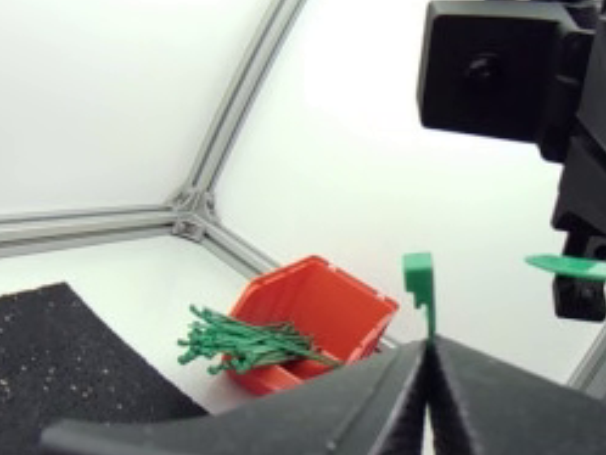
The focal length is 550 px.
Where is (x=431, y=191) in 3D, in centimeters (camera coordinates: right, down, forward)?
(19.3, -5.5, 81.4)

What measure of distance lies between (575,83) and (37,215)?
2.289ft

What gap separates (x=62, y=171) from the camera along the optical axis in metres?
0.709

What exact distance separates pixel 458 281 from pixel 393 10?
1.433ft

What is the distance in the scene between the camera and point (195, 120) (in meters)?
0.903

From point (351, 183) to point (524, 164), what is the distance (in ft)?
0.888

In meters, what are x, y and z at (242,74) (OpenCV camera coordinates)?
(-0.109, -0.255, 0.907)

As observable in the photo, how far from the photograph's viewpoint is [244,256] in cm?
92.8

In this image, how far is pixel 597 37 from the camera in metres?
0.126

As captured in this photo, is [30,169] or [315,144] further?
[315,144]

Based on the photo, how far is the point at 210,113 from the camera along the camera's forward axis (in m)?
0.924

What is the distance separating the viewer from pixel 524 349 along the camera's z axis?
77.2cm

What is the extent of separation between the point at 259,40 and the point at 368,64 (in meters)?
0.195

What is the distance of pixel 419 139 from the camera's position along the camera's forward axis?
816 millimetres

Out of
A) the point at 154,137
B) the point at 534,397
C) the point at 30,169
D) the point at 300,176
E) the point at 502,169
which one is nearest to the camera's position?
the point at 534,397

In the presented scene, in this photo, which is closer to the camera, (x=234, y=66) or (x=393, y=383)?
(x=393, y=383)

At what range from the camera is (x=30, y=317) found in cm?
53.6

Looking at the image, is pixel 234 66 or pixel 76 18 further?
pixel 234 66

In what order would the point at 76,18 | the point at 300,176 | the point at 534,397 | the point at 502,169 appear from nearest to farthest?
the point at 534,397 < the point at 76,18 < the point at 502,169 < the point at 300,176

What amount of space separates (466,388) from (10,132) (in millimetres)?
668

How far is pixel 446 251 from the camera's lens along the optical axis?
2.663ft

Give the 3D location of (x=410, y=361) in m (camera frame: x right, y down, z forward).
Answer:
(0.017, 0.022, 0.088)

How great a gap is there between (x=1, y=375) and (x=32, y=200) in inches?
12.11
